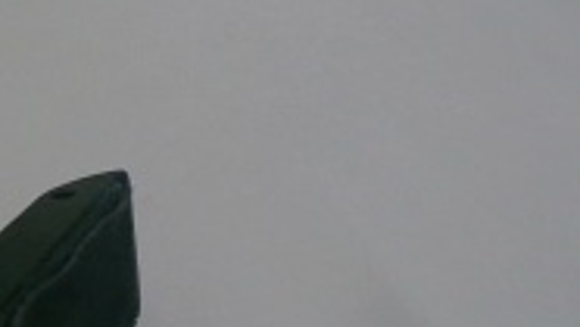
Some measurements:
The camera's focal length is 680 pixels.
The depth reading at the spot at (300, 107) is two hundred fifty-eight millimetres.
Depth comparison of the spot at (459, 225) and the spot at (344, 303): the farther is the spot at (459, 225).
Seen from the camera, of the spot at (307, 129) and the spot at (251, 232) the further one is the spot at (307, 129).
